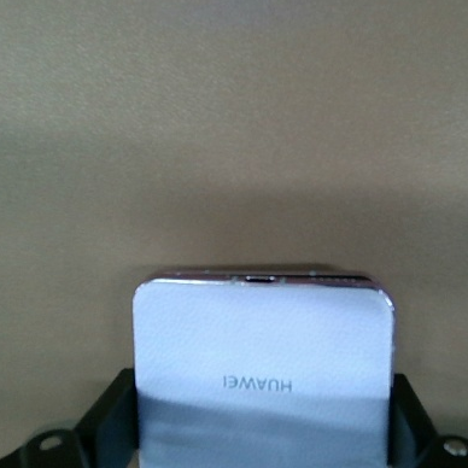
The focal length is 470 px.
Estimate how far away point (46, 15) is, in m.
0.137
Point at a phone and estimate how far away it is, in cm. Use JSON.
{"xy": [265, 368], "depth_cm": 13.2}
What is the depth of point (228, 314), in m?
0.132
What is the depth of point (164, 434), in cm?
13.6
